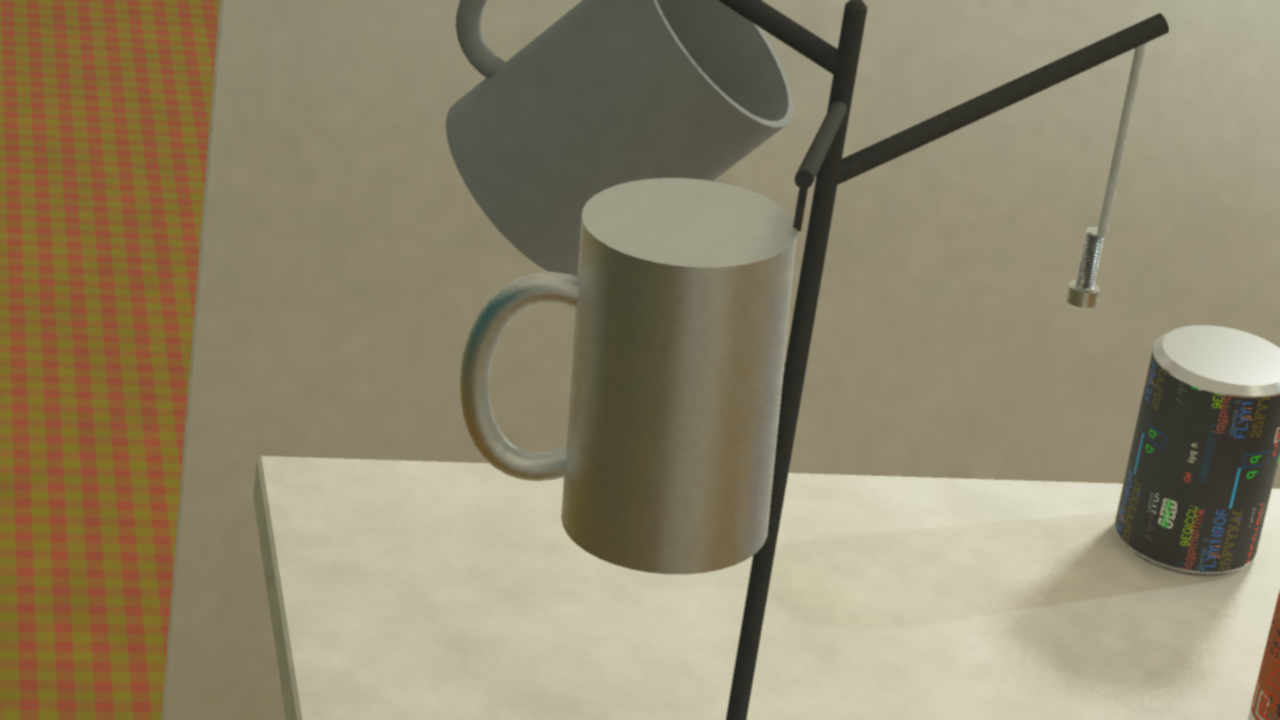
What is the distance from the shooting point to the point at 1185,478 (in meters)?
1.74

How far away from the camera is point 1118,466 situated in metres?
2.17

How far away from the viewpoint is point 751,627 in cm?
140.0

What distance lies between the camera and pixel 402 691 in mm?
1571

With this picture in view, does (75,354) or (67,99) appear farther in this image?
(67,99)

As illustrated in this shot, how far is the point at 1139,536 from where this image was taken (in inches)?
69.58

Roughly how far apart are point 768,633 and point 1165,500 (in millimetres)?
231

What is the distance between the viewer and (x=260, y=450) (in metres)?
2.06

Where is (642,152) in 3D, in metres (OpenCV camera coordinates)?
(0.001, -0.081, 1.350)

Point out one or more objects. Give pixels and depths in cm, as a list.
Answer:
- bolt (1086, 274): 138.5 cm

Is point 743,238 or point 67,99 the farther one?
point 67,99

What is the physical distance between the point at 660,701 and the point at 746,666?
0.622 feet

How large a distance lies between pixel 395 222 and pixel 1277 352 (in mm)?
530

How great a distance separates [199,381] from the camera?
2.03 m

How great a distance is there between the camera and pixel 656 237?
1.11 metres

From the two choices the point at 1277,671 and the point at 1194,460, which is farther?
the point at 1194,460

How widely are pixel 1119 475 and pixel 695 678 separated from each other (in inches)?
24.53

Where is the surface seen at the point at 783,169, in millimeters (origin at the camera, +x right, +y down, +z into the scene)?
(84, -111, 2030)
